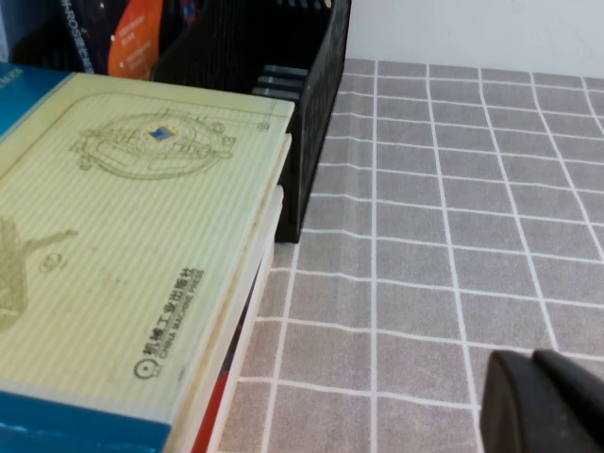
Operator: What distance separates point 551,281 from the camera?
Robot: 37 cm
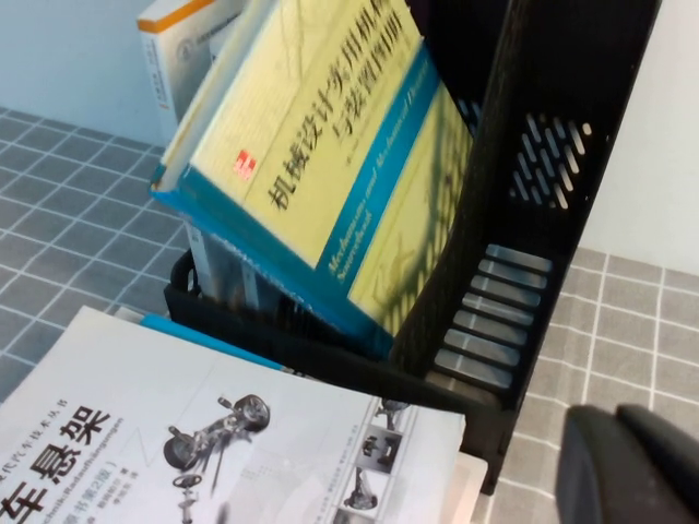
Operator: What distance separates point 357,474 from the camera?
Robot: 37 cm
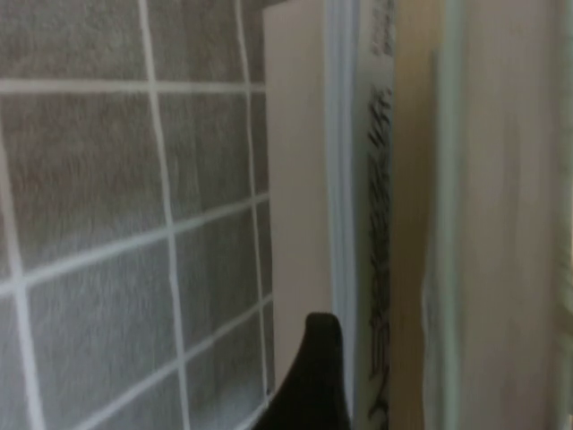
Operator: What distance separates point 104,329 from the camera?
Robot: 15 cm
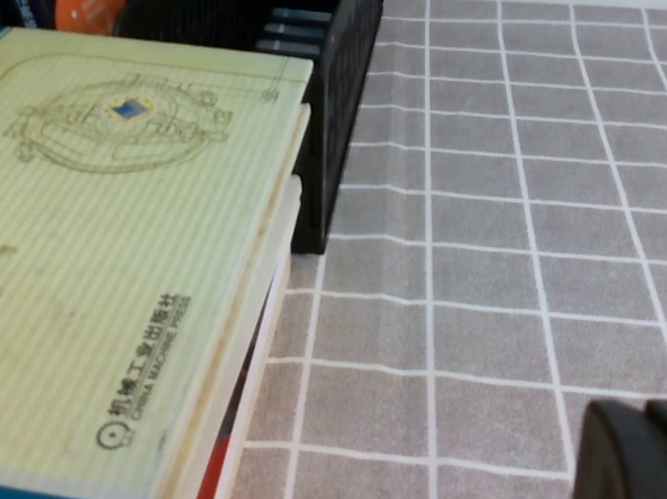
Operator: What distance separates point 226,20 from the camera?
Robot: 45 cm
